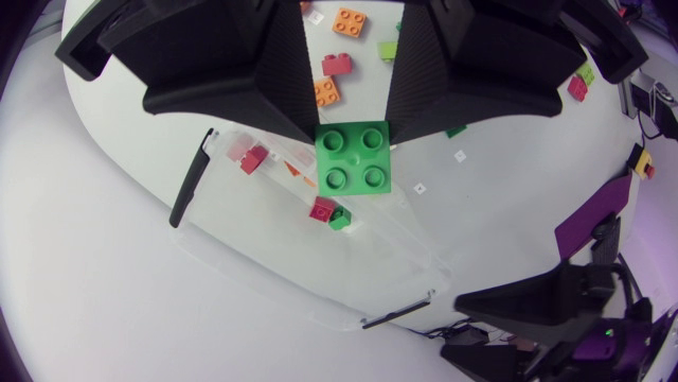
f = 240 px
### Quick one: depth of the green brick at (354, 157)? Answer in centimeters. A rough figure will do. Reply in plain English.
The picture puts the green brick at (354, 157) at a depth of 10 centimetres.

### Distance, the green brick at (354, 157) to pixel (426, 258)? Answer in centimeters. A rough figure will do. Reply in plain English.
The estimated distance from pixel (426, 258) to the green brick at (354, 157) is 16 centimetres.

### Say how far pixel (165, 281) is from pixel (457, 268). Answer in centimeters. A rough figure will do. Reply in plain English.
In the real scene, pixel (165, 281) and pixel (457, 268) are separated by 64 centimetres, point to point.

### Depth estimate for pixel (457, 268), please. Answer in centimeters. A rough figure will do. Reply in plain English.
Pixel (457, 268) has a depth from the camera of 52 centimetres.

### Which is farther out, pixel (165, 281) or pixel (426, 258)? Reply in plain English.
Comparing how far pixel (165, 281) and pixel (426, 258) are from the camera, the farther is pixel (165, 281).

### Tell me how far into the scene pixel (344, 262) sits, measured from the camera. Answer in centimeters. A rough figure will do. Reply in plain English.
The camera is separated from pixel (344, 262) by 39 centimetres.

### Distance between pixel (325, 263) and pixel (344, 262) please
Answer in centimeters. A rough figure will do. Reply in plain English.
Pixel (325, 263) and pixel (344, 262) are 4 centimetres apart.

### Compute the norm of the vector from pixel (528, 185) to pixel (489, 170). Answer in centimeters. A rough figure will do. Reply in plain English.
The distance from pixel (528, 185) to pixel (489, 170) is 11 centimetres.

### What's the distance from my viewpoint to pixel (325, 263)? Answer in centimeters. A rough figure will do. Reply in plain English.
Pixel (325, 263) lies at roughly 37 centimetres from the camera.

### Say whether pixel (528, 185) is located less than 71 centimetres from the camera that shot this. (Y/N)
Y.

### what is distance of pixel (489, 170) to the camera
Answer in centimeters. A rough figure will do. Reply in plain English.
Pixel (489, 170) lies at roughly 35 centimetres from the camera.

